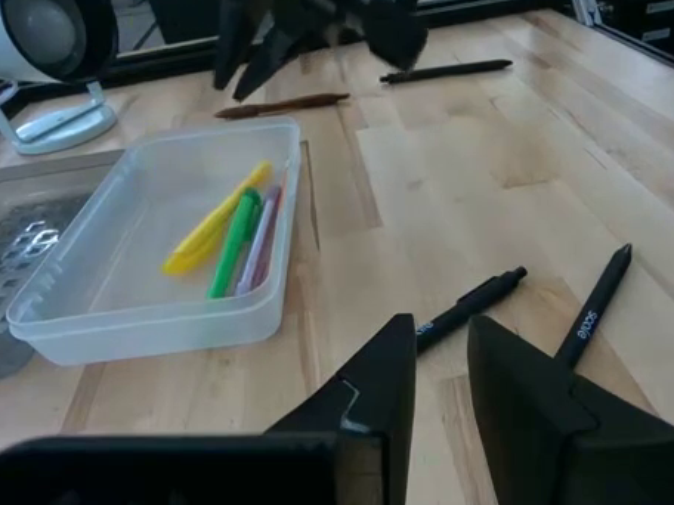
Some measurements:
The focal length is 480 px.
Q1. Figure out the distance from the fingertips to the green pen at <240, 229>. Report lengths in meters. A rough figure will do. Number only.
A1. 0.25

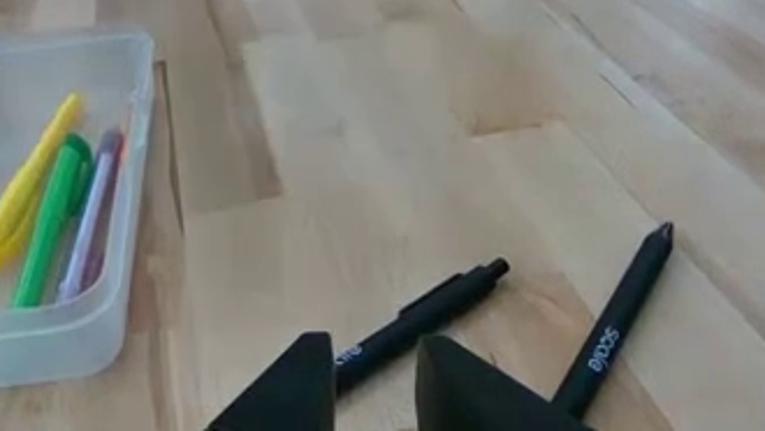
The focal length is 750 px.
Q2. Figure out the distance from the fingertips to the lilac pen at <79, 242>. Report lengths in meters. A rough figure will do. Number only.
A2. 0.23

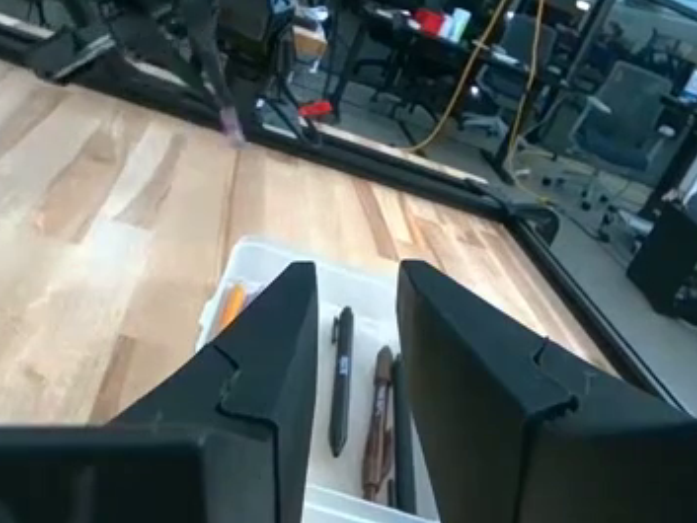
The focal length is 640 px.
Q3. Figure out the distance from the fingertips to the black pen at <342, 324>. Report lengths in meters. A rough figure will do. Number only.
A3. 0.35

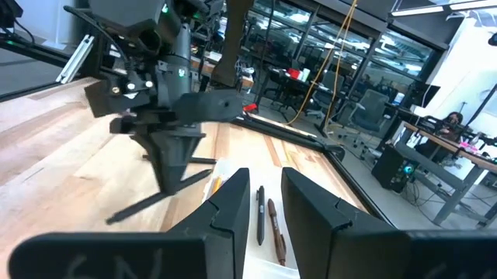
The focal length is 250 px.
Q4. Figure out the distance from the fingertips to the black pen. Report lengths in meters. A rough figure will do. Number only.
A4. 0.34

